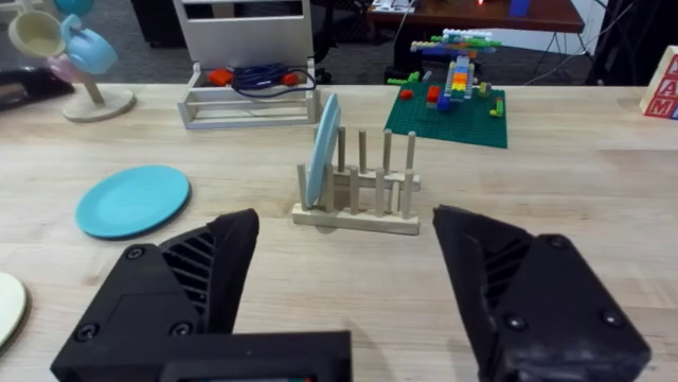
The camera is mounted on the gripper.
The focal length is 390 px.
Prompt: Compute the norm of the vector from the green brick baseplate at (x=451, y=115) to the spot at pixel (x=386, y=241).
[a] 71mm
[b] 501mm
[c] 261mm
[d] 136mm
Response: c

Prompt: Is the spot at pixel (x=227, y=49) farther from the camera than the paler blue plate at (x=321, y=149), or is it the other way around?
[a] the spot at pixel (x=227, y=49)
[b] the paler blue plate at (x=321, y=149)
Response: a

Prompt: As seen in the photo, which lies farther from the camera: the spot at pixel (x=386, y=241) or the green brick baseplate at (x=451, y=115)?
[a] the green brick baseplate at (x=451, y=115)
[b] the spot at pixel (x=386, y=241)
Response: a

